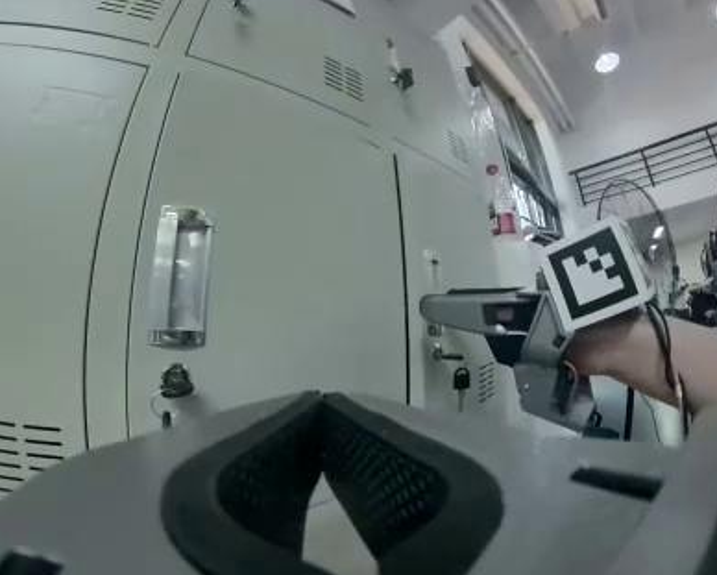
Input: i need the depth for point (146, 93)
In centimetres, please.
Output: 17.4 centimetres
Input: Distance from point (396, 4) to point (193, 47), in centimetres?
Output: 173.3 centimetres
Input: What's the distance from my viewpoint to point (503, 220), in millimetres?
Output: 652 millimetres
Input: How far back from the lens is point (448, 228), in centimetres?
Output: 44.7 centimetres
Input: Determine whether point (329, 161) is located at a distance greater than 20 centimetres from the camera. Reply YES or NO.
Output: YES
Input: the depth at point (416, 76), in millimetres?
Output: 480 millimetres
